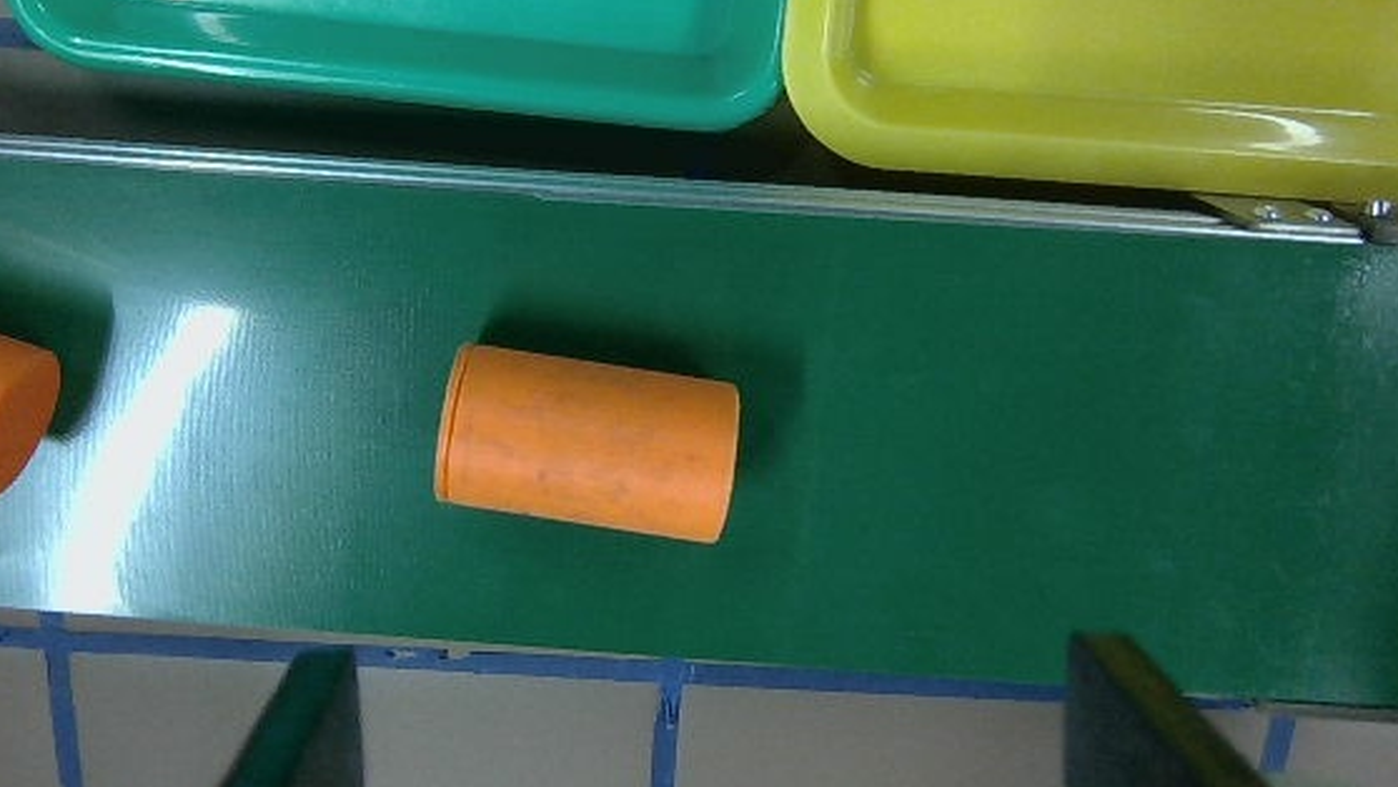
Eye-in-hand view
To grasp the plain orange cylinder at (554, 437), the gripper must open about 1.7 inches.
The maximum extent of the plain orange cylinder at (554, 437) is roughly 3.2 inches.
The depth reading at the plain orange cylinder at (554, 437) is 12.4 inches.
